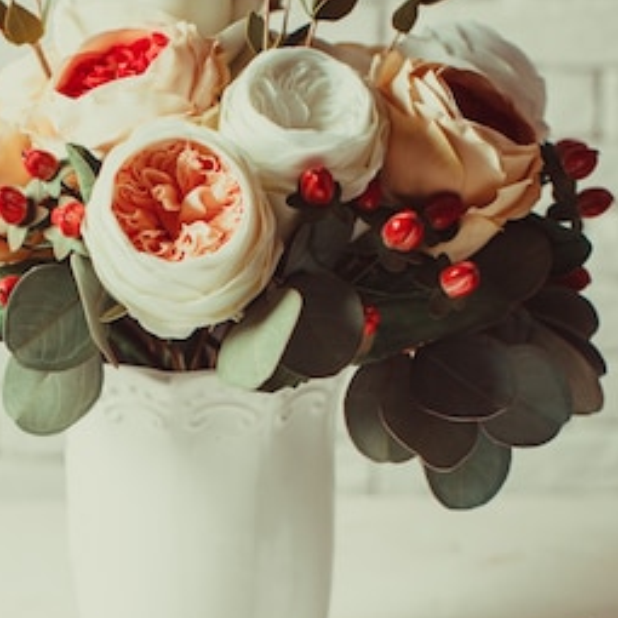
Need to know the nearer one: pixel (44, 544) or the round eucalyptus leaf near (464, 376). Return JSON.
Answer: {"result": "round eucalyptus leaf near (464, 376)"}
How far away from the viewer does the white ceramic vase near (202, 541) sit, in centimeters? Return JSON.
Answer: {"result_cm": 109}
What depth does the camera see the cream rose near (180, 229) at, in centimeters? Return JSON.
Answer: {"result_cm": 99}
